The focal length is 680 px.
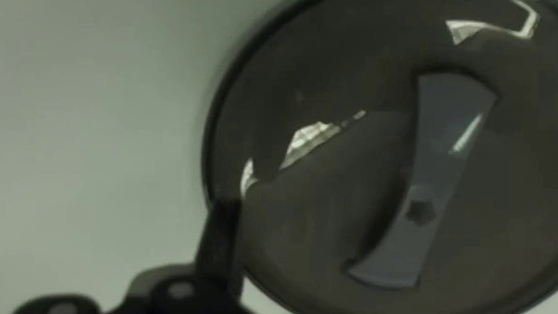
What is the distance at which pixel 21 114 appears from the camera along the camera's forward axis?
0.594ft

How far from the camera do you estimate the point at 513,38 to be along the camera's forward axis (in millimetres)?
158

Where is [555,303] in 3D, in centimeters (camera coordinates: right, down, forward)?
(8.3, 4.4, 20.3)

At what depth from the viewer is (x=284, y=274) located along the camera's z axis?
0.190 m

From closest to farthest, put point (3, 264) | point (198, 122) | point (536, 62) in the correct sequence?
point (536, 62), point (198, 122), point (3, 264)

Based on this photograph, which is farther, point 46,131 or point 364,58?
point 46,131

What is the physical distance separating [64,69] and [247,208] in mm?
59

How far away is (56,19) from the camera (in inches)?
6.63

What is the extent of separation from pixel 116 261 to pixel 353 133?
8.3 cm

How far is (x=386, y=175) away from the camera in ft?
0.567

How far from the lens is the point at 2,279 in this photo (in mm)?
208

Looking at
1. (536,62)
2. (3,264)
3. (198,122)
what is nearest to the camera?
(536,62)

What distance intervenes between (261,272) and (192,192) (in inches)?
1.16

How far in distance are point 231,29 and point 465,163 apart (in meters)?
0.067

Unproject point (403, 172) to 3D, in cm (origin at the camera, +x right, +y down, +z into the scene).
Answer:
(3.1, 0.4, 16.7)

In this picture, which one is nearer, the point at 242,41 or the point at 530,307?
the point at 242,41

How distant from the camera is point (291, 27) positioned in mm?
162

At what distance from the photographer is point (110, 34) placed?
6.67 inches

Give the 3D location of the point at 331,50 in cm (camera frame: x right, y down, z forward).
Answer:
(1.3, -2.6, 16.3)

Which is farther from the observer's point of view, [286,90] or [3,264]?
[3,264]

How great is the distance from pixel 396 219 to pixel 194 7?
0.233 ft

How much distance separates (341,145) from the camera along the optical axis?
0.171m

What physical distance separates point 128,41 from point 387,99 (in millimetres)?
66
